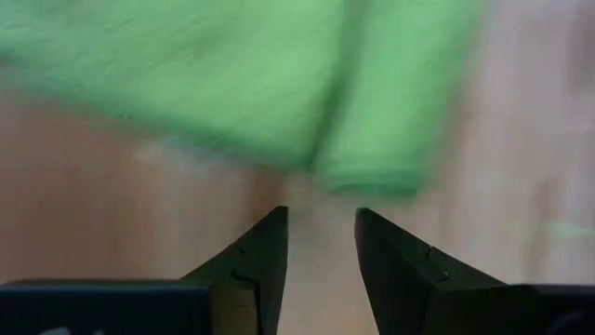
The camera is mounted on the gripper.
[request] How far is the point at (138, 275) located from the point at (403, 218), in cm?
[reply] That's roughly 11.9 cm.
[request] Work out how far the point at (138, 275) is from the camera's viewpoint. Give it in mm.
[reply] That's 92 mm.
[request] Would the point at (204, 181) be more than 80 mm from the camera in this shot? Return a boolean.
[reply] True
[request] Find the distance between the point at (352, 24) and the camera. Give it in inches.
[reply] The camera is 5.0 in from the point at (352, 24).
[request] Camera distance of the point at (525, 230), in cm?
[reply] I'd estimate 22.1 cm.
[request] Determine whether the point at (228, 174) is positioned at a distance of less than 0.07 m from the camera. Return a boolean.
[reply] False
